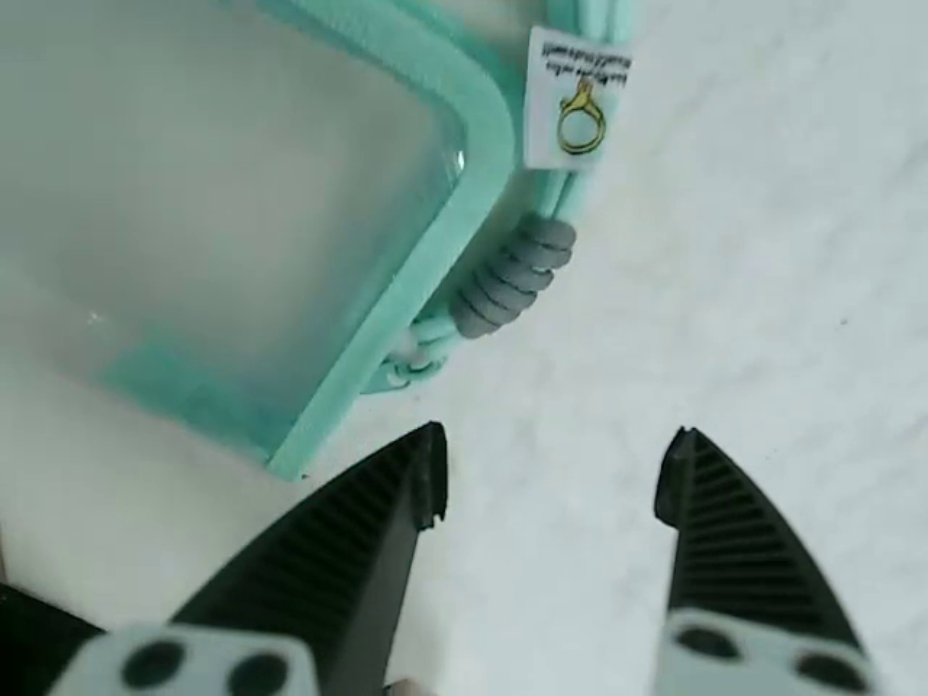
Would a 1 cm slot accommodate the small white tag widthwise? True or false? Answer: false
Can you tell how far the small white tag is from the camera? Answer: about 14.9 cm
